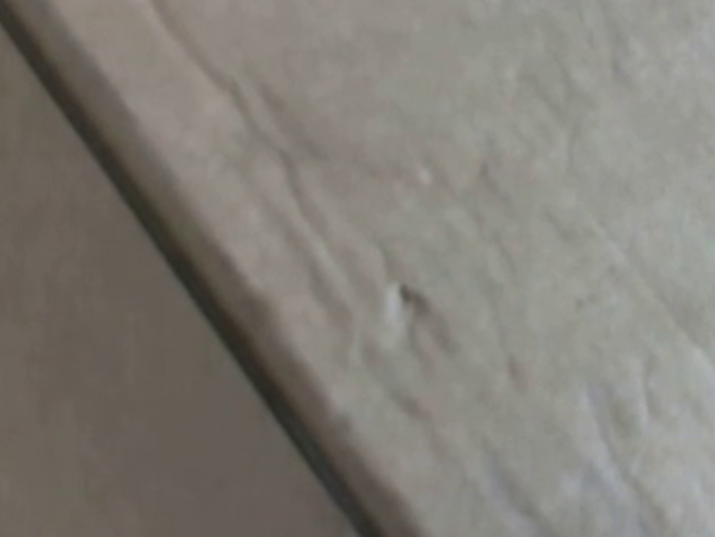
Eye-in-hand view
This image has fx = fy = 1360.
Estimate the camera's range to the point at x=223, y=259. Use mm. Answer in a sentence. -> The camera depth at the point at x=223, y=259 is 125 mm.
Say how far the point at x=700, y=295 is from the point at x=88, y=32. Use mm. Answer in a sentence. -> Between the point at x=700, y=295 and the point at x=88, y=32, the distance is 74 mm.
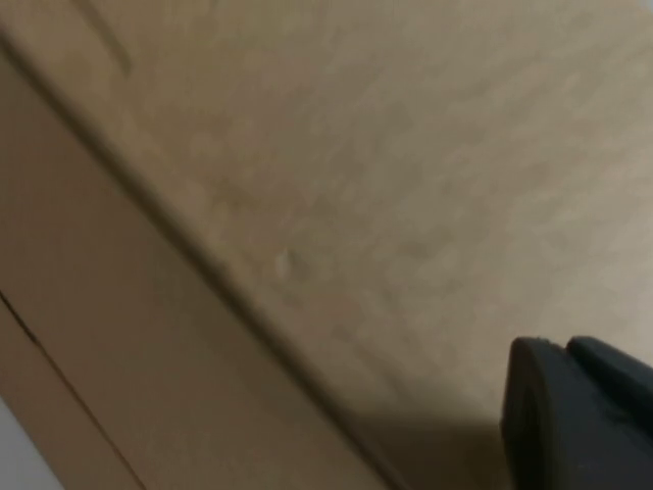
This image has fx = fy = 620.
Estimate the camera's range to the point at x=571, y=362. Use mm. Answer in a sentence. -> The camera depth at the point at x=571, y=362 is 98 mm.
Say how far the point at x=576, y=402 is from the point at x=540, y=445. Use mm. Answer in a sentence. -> Between the point at x=576, y=402 and the point at x=540, y=445, the distance is 16 mm.
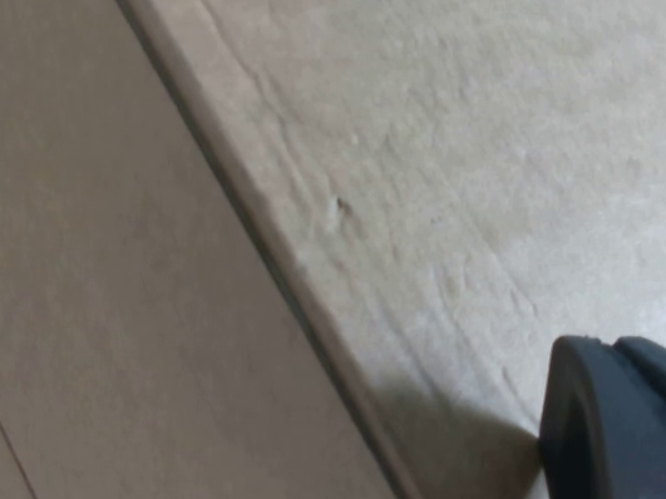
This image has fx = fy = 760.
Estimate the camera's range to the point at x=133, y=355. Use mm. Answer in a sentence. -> The camera depth at the point at x=133, y=355 is 155 mm.
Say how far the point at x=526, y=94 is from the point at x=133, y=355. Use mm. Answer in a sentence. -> Between the point at x=526, y=94 and the point at x=133, y=355, the distance is 113 mm.
